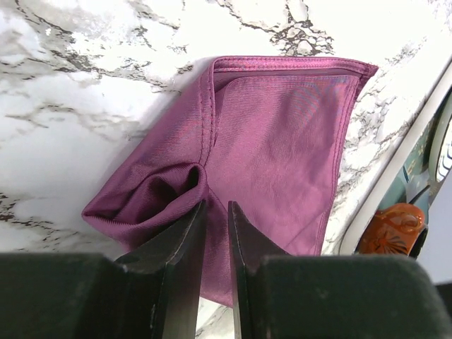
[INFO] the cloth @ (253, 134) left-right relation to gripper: right
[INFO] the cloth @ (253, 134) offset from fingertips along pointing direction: 4.4cm
